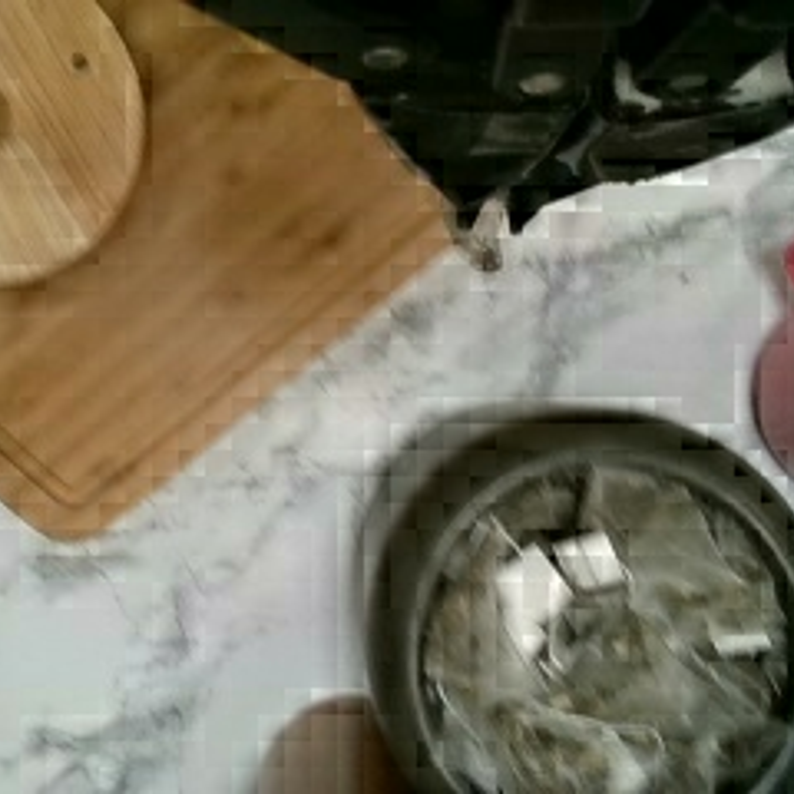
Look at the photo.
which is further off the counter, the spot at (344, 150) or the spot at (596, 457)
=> The spot at (596, 457)
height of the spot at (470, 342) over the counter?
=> 0.000 meters
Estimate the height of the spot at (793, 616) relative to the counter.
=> 0.140 meters
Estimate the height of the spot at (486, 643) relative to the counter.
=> 0.147 meters
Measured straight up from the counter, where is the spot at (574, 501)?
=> 0.138 meters
